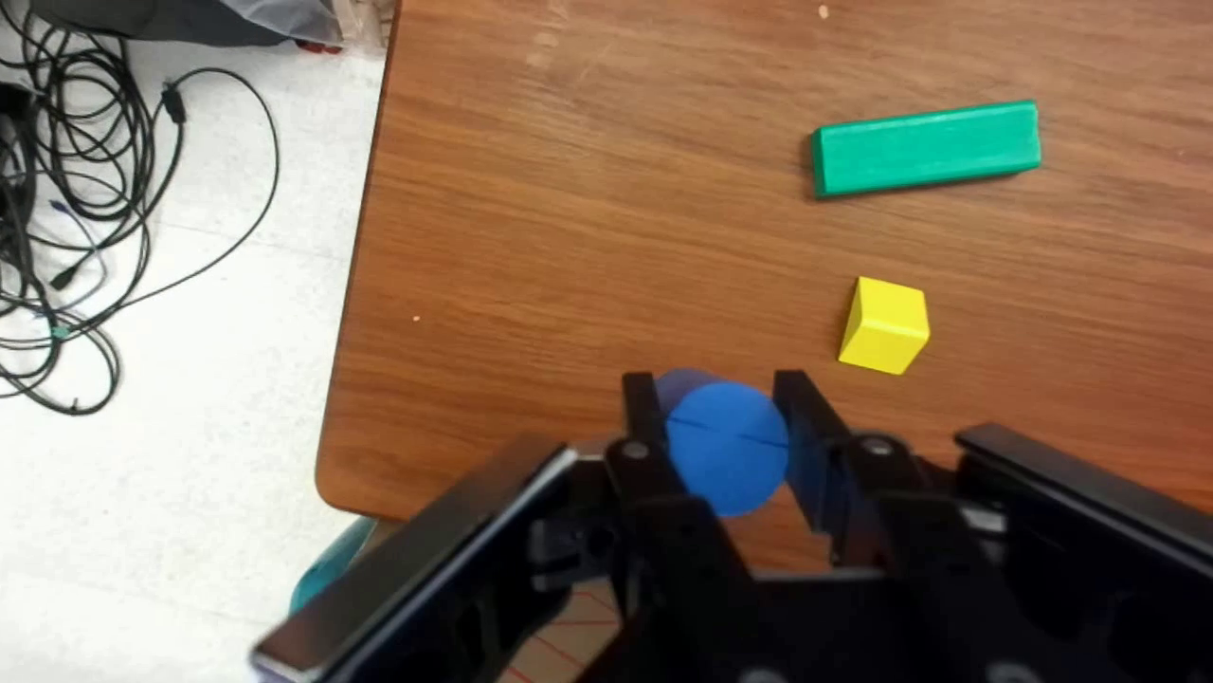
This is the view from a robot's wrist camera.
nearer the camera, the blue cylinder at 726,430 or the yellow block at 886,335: blue cylinder
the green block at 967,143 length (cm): 9.4
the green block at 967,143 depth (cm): 29.6
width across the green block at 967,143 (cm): 2.9
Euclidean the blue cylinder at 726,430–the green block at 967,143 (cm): 21.4
